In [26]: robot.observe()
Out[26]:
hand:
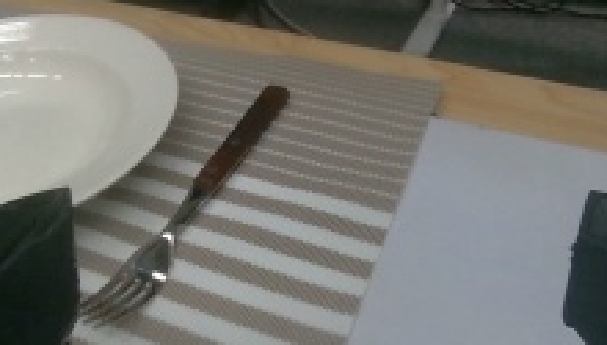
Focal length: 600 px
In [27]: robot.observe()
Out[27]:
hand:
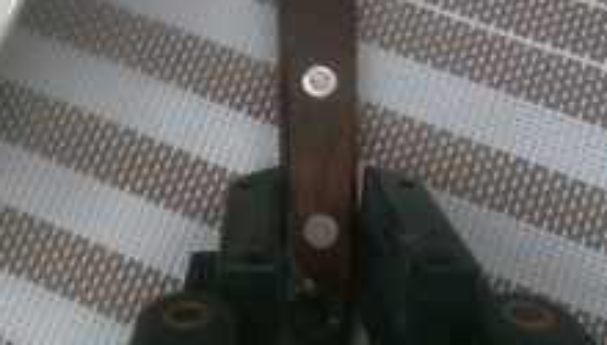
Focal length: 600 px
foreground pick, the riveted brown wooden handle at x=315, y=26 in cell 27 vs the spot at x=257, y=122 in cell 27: the riveted brown wooden handle at x=315, y=26 in cell 27
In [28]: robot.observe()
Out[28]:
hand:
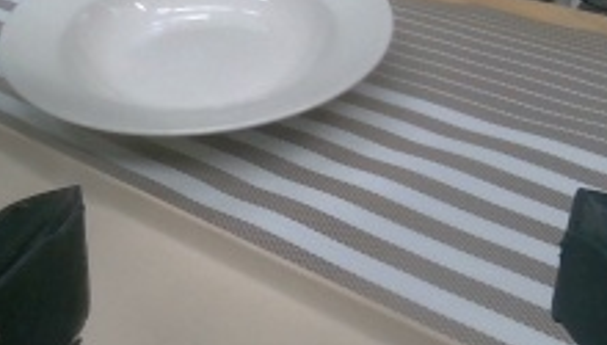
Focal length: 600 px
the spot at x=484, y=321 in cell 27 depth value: 7 centimetres
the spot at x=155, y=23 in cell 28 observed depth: 38 centimetres
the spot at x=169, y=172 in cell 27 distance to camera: 11 centimetres
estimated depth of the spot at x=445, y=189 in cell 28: 28 centimetres
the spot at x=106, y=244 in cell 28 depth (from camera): 25 centimetres
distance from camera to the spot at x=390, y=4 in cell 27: 12 centimetres
